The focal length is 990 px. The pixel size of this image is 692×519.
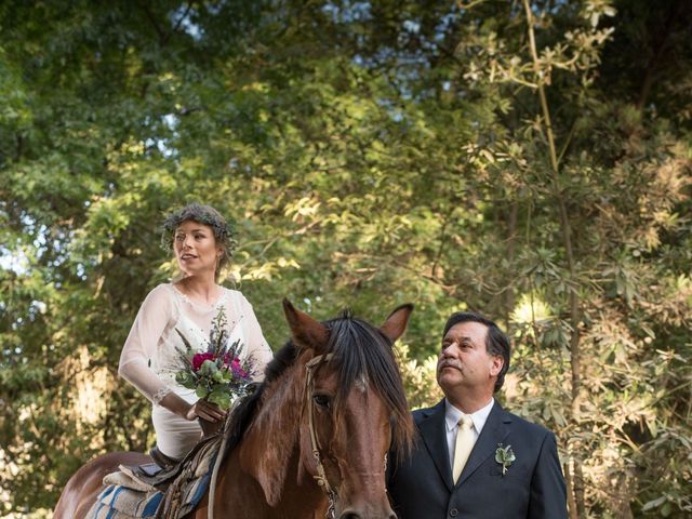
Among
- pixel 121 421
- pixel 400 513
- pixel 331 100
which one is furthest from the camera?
pixel 121 421

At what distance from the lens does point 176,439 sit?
14.0ft

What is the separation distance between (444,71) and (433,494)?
9039mm

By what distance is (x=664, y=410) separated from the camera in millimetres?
7582

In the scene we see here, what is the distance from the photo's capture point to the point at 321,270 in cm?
1121

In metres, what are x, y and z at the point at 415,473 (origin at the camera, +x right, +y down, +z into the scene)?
(0.25, 0.77, 3.56)

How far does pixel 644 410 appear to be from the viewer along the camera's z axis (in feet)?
23.6

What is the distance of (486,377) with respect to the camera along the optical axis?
11.9ft

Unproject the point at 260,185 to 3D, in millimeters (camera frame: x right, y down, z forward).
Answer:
(-982, -846, 11266)

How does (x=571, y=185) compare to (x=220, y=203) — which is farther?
(x=220, y=203)

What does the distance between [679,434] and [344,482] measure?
4.63 m

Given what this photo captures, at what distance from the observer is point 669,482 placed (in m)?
7.29

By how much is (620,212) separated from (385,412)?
18.6 feet

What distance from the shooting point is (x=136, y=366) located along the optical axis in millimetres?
4027

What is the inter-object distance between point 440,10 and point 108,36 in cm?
481

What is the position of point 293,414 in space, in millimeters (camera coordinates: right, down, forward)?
(-175, 518, 3291)

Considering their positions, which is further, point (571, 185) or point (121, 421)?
point (121, 421)

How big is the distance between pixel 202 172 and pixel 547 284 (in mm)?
5956

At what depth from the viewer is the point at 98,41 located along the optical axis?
539 inches

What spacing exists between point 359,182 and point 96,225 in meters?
3.54

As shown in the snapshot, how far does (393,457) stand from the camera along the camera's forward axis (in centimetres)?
360

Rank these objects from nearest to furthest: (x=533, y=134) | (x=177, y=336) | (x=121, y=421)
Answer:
(x=177, y=336), (x=533, y=134), (x=121, y=421)

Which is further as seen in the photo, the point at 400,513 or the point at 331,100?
the point at 331,100
